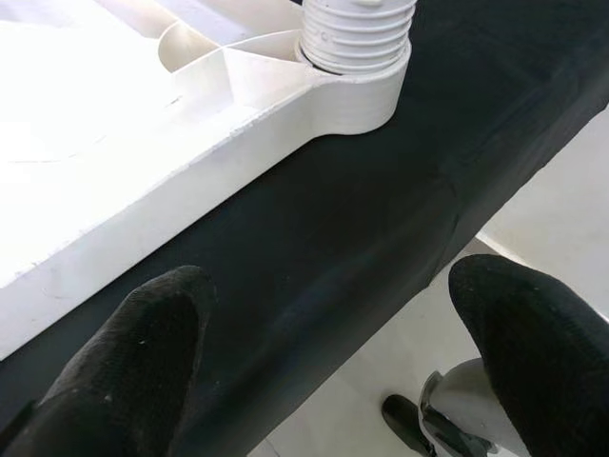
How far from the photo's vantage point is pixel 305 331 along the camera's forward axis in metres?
0.183

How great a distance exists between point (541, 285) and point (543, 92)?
24.9cm

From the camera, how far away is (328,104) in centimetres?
21.7

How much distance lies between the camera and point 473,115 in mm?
251

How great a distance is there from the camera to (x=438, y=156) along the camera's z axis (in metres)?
0.232

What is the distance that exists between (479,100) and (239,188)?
171mm

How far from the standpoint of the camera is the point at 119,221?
16.5 cm

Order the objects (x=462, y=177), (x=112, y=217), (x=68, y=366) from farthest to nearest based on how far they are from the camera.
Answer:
(x=462, y=177) > (x=112, y=217) > (x=68, y=366)

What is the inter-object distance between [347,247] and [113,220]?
0.111 meters

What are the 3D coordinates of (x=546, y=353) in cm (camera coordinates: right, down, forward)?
(4.2, 2.2, 6.7)

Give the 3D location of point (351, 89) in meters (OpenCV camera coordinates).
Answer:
(0.023, -0.074, 0.209)

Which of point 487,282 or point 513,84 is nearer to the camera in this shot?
point 487,282

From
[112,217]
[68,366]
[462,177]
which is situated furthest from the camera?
[462,177]

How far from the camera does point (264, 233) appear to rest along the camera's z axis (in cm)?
20.4

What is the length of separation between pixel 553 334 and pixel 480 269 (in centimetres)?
2.5

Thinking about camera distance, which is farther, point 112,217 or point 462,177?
point 462,177

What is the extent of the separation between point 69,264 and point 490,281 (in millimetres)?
159

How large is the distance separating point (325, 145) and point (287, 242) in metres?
0.070

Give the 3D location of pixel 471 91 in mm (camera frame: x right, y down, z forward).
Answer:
(111, -93, 263)

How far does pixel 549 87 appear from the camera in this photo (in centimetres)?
27.0

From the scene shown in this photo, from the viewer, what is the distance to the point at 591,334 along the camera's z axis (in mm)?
64

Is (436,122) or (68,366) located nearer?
(68,366)

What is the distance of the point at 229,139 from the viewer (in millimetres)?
185
